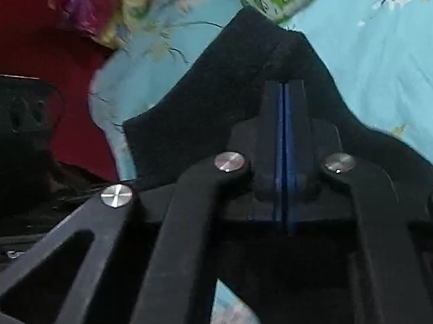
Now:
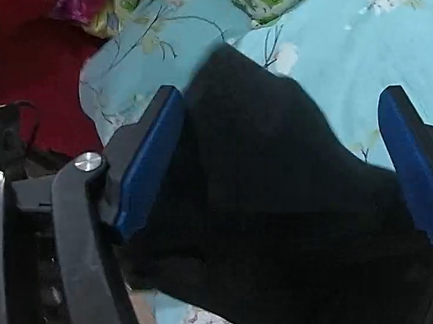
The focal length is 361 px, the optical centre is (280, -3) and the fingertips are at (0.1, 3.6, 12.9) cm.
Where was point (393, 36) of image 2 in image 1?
[409, 29]
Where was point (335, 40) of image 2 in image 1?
[349, 38]
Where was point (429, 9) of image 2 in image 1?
out of view
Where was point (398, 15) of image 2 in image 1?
[412, 8]
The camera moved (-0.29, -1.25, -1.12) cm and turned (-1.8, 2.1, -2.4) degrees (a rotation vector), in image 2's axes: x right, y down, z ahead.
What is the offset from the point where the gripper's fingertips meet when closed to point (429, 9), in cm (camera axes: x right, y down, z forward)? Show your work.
Match in image 1: out of view, so can't triangulate
Depth: about 31.8 cm
Right of the camera: about 14.0 cm
Down from the camera: about 1.1 cm
From the fingertips = (right, down, depth) - fingertips = (14.0, 1.1, 31.8) - (0.1, 3.6, 12.9) = (13.9, -2.5, 18.9) cm
Would the fingertips close on that exact spot? no
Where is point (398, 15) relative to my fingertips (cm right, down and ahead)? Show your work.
Match in image 1: (412, 8)
Lens distortion: small
Without the rotation = (412, 8) rotated by (1.8, -2.1, 2.4) degrees = (397, 2)
Disparity in y = 2 - 15 = -13 px
Pixels from centre = 2 - (-3) = 5 px
Depth = (focal length * move down - pixels from centre * move ahead) / disparity = (361 * (-1.25) - 5 * (-1.12)) / (-13) = (-451.25 - (-5.6)) / (-13) = -445.65 / (-13) = 34.3 cm
Right of the camera: about 11.6 cm
Down from the camera: about 1.7 cm
From the fingertips = (right, down, depth) - fingertips = (11.6, 1.7, 34.3) - (0.1, 3.6, 12.9) = (11.5, -1.9, 21.4) cm
Would the fingertips close on that exact spot? no
